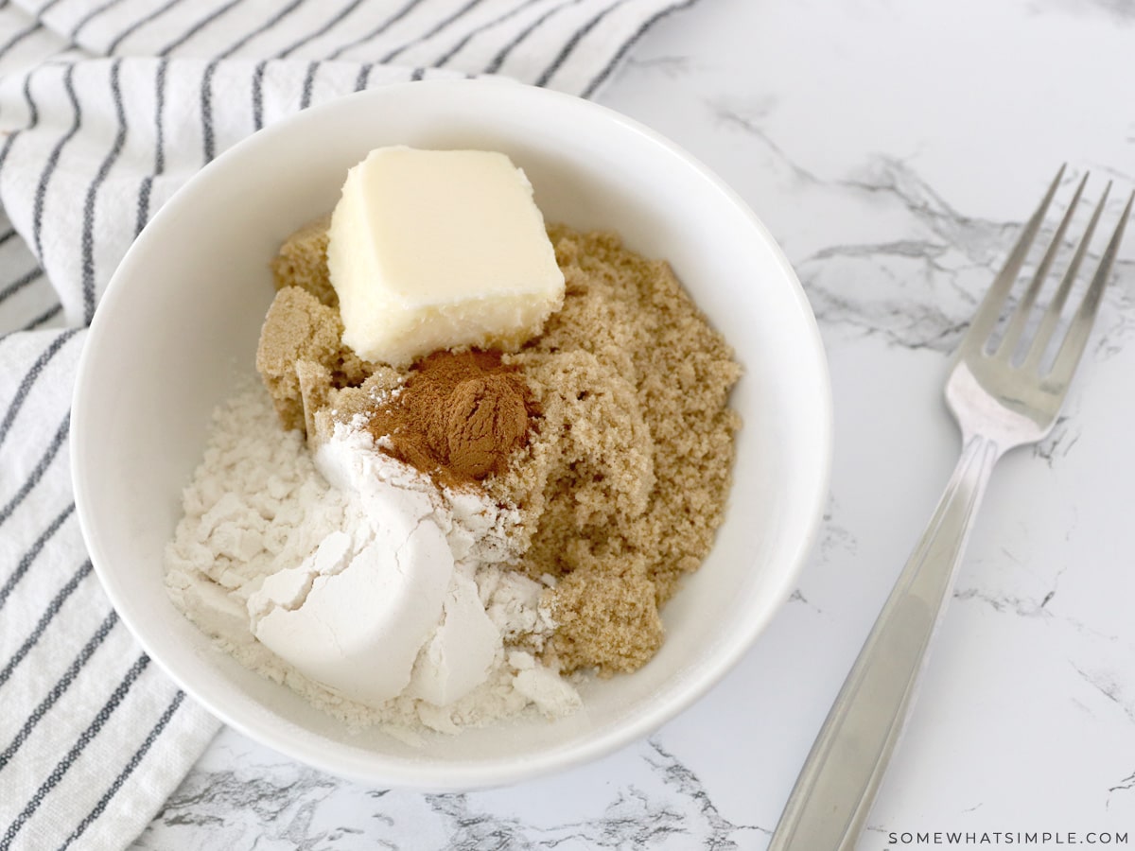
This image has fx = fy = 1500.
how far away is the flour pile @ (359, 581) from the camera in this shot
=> 29.0 cm
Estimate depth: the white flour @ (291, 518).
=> 30.7 cm
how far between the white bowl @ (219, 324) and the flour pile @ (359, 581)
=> 7.7 cm
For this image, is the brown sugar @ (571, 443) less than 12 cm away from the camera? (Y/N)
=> N
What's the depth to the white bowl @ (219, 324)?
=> 33.2 cm
